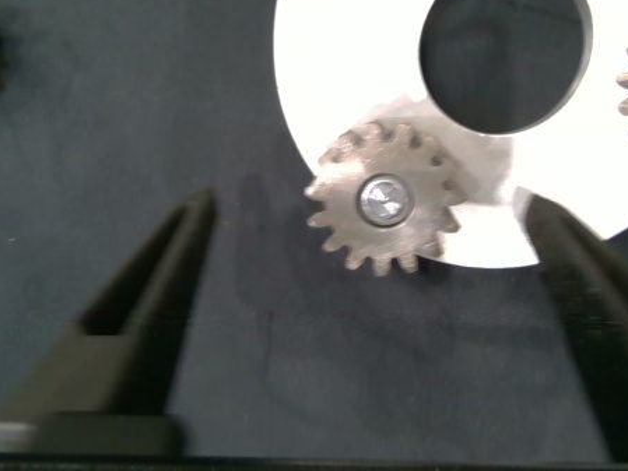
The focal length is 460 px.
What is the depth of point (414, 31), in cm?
13.4
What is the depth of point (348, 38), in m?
0.136
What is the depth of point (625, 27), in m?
0.128
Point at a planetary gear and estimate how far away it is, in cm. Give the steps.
Position in the image: (385, 197)
Opposite edges: (326, 154), (440, 240)
Apparent size = √((440 - 326)² + (240 - 154)²) = 143 px
Actual size ≈ 3.7 cm
Distance = focal length × actual size / apparent size = 460 × 3.7 / 143 = 11.9 cm
